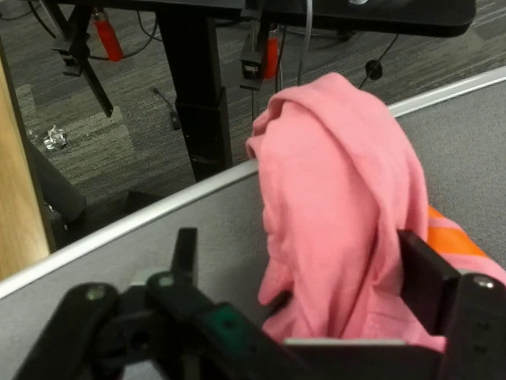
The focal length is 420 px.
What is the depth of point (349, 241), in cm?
14.4
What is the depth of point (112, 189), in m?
1.411
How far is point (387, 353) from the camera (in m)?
0.093
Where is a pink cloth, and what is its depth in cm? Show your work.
Location: (341, 171)
Opposite edges: (264, 225), (428, 207)
Span in pixels = √((428 - 264)² + (225 - 207)²) = 165 px
True span ≈ 6.0 cm
Distance = focal length · true span / span in pixels = 420 · 6.0 / 165 = 15.3 cm
